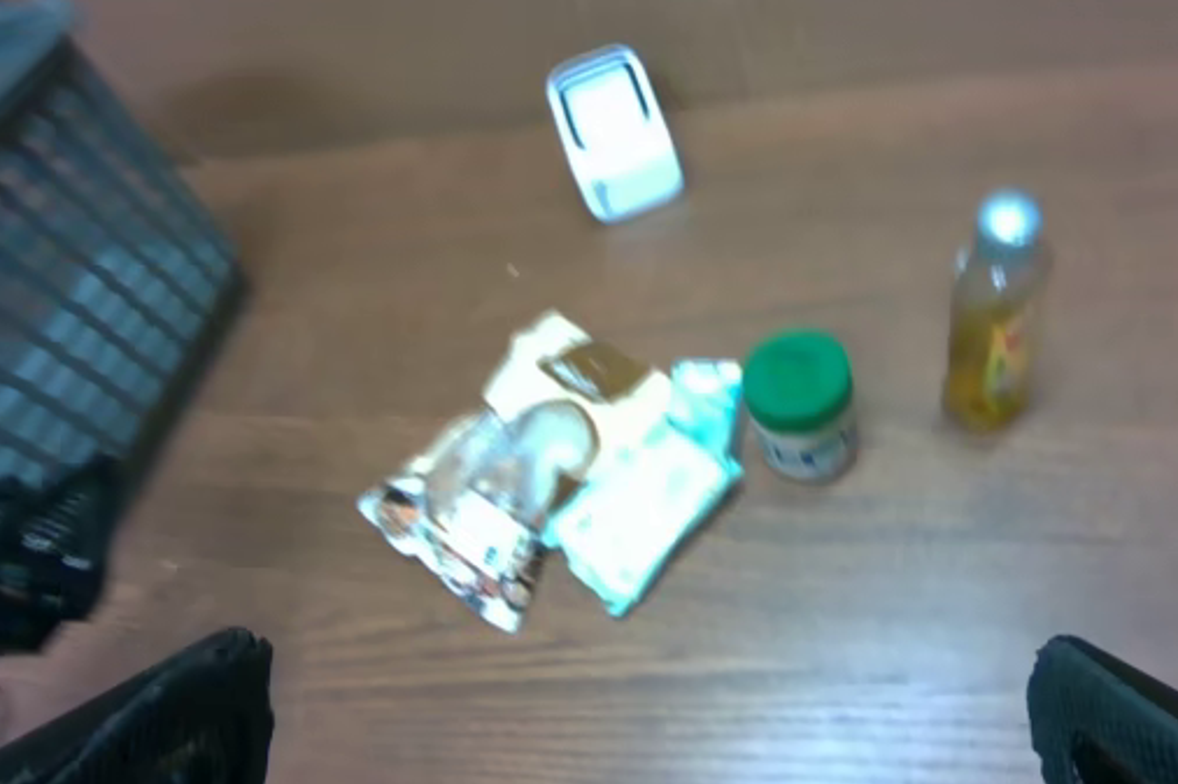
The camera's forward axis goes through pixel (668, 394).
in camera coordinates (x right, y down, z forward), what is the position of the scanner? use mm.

(-48, -230, 657)

